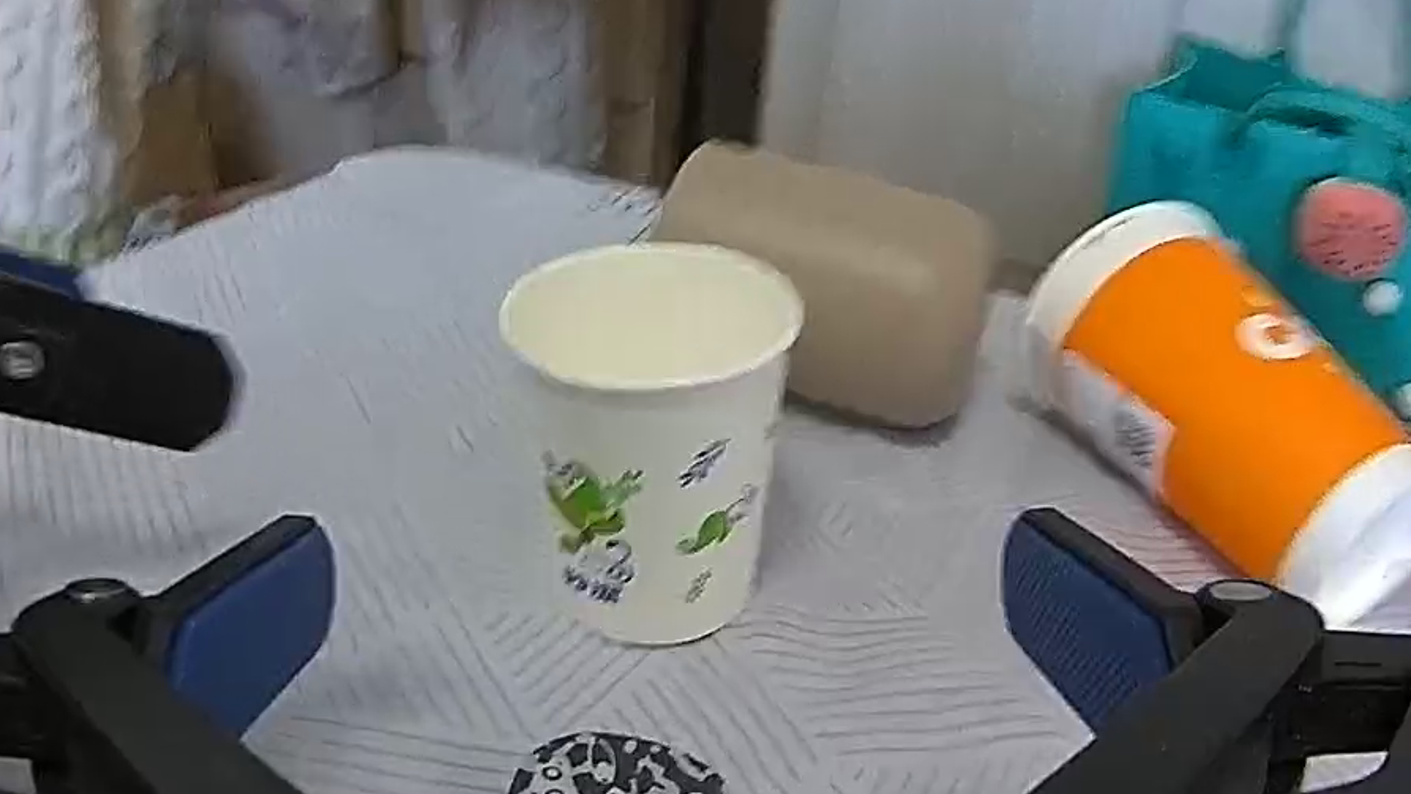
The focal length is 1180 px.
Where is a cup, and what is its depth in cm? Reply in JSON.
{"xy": [646, 442], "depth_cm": 24.7}
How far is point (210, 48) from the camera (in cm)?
152.3
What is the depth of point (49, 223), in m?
0.934
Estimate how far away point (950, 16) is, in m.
0.985
